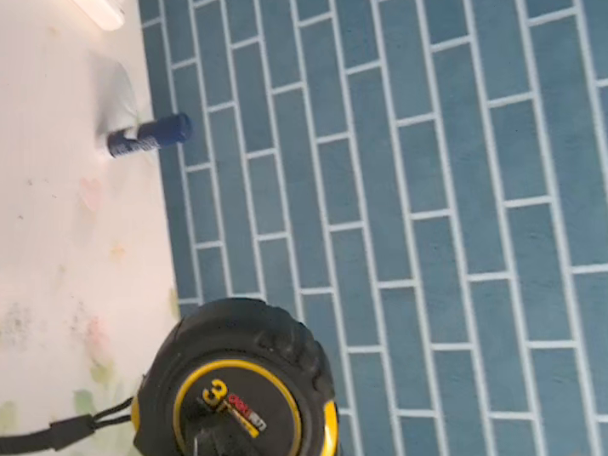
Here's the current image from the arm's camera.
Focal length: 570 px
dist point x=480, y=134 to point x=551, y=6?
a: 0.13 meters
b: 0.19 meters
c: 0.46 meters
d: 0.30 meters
a
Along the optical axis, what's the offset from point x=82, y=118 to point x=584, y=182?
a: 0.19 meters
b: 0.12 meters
b
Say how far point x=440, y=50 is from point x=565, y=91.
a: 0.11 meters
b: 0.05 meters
a
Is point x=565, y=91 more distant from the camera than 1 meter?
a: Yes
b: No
b
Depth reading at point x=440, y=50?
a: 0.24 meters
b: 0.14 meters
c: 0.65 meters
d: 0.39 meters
c
